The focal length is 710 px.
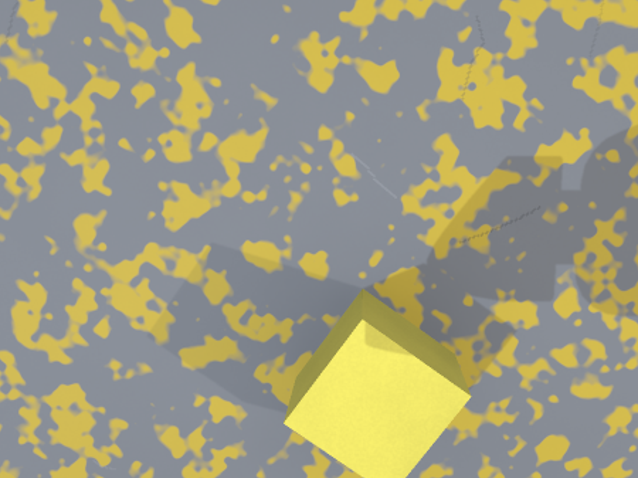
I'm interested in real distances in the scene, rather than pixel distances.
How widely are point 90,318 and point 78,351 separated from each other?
0.01 metres

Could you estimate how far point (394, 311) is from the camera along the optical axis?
0.21 meters

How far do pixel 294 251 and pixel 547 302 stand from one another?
0.08 m

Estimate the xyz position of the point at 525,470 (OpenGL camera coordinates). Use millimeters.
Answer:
(65, -72, -217)

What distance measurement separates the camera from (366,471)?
18.4 centimetres

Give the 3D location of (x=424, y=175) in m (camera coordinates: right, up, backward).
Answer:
(0.031, 0.018, -0.205)

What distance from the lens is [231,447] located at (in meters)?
0.22

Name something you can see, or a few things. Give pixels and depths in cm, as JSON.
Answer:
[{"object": "block", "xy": [376, 393], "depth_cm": 18.0}]

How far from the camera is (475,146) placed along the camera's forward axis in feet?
0.67

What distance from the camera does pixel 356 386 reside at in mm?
181

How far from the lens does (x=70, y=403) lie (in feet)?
0.73

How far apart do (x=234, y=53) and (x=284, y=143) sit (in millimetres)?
28

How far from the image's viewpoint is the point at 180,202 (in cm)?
21.1

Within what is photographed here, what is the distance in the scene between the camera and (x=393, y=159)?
0.674ft
